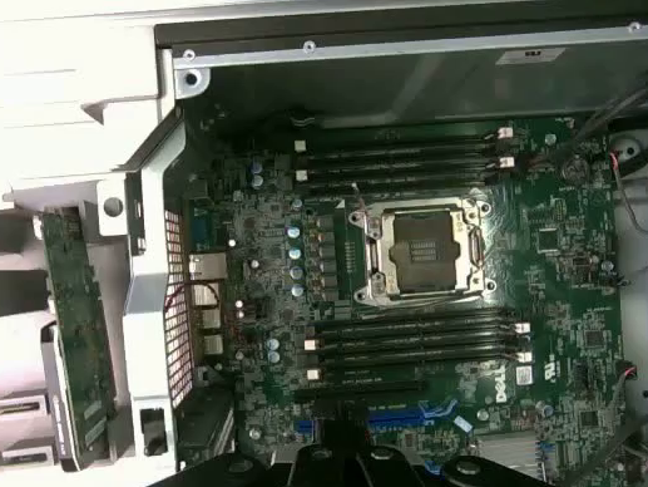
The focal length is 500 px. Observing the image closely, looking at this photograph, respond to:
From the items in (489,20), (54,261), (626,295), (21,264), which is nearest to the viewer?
(489,20)

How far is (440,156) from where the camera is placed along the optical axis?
0.359 m

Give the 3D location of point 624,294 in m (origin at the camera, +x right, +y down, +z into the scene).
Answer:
(0.230, 0.039, 0.383)

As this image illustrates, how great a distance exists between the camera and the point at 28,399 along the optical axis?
12.96 inches

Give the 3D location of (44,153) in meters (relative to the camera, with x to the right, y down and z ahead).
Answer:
(-0.211, -0.068, 0.364)

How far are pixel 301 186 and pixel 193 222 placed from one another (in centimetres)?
7.8

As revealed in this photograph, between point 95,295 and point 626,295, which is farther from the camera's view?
point 626,295

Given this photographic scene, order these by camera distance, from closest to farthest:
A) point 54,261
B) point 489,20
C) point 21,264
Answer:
1. point 489,20
2. point 54,261
3. point 21,264

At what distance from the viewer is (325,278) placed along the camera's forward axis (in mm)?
347

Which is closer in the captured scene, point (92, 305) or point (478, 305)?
point (92, 305)

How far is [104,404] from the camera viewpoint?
324 millimetres

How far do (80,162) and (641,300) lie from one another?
0.439m

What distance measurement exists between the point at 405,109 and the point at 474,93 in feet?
0.144

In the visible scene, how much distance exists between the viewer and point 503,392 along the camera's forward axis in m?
0.358

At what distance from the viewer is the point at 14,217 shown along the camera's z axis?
34.6cm

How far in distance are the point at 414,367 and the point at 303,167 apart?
0.530 ft

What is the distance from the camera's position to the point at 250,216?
1.156 ft

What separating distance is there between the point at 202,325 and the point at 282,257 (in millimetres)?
73

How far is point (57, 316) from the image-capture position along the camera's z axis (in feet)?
0.911

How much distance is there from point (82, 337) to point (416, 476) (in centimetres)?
27.0

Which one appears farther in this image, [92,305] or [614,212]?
[614,212]

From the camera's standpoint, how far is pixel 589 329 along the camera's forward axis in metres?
0.362

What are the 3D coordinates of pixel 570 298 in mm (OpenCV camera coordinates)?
(179, 40, 363)
